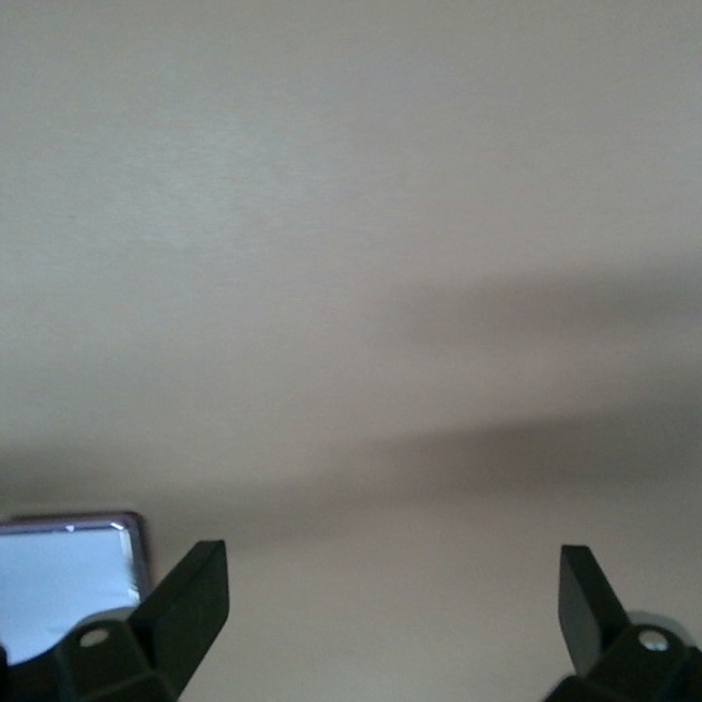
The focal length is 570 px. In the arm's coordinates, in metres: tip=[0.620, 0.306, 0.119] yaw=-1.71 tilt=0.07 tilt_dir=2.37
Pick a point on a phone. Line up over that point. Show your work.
Phone: pixel (57, 569)
Spot straight below the gripper: (422, 431)
Offset right in the picture ≈ -0.189 m
Offset up in the picture ≈ -0.070 m
Picture right, in the arm's axes = (cos(yaw), sin(yaw)) = (cos(-1.71), sin(-1.71)) = (-0.139, -0.990)
Picture up, in the arm's axes = (-sin(yaw), cos(yaw)) = (0.990, -0.139)
Move = offset right * picture right + offset up * picture up = -0.189 * (-0.139, -0.990) + (-0.070) * (0.990, -0.139) = (-0.043, 0.197) m
Goal = tip + move = (0.620, 0.306) + (-0.043, 0.197) = (0.577, 0.503) m
Distance to move = sqrt((-0.043)^2 + 0.197^2) = 0.202 m
Lined up already (within 0.02 m)? 0.202 >= 0.02, so no
